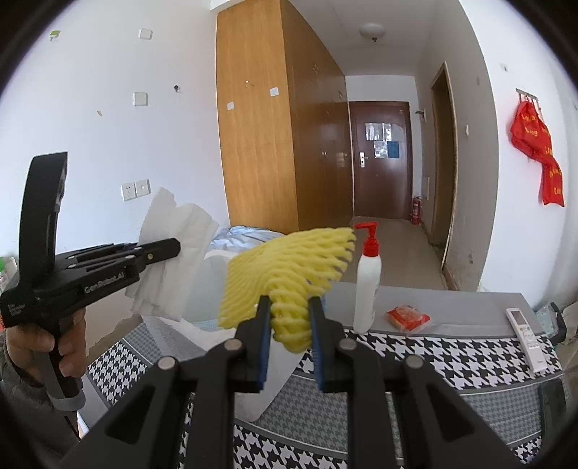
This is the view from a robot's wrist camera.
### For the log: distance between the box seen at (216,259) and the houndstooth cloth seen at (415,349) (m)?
0.375

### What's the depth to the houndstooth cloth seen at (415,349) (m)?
0.307

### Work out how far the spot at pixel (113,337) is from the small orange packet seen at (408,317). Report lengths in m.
1.325

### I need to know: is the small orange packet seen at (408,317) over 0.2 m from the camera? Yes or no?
Yes.

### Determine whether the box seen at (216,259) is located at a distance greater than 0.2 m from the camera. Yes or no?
Yes.

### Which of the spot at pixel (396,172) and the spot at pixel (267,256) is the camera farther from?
spot at pixel (396,172)

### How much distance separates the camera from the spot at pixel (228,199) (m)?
1.661

